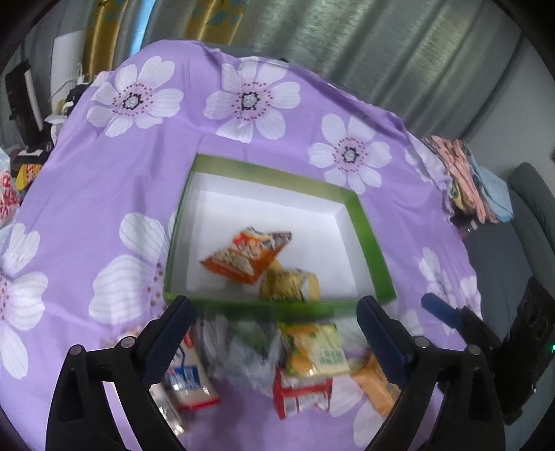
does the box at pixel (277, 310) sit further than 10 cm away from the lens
yes

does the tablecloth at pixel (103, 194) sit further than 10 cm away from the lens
yes

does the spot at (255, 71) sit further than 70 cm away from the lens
no

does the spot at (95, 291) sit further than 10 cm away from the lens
yes

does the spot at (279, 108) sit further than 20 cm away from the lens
yes

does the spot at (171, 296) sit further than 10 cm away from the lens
yes

